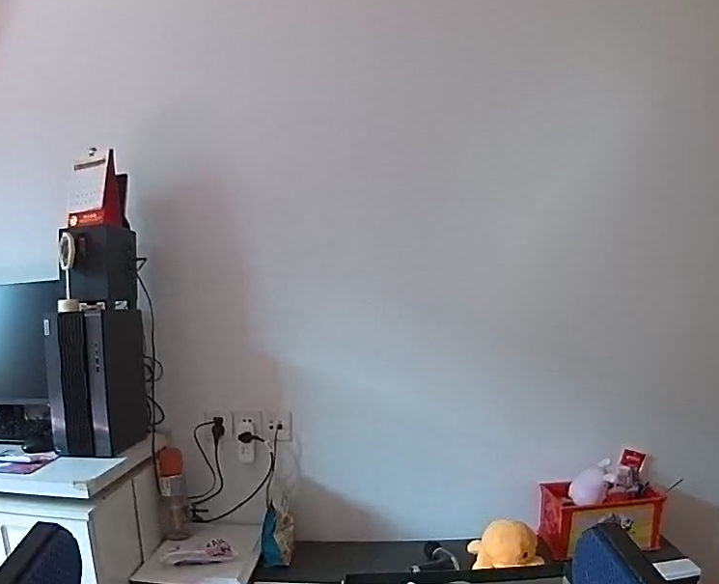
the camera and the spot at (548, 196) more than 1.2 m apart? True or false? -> True
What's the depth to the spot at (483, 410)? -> 166 cm
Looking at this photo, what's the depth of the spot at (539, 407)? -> 166 cm
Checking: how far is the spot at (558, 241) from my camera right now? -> 170 cm
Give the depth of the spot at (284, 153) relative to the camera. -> 172 cm
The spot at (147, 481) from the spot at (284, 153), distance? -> 101 cm
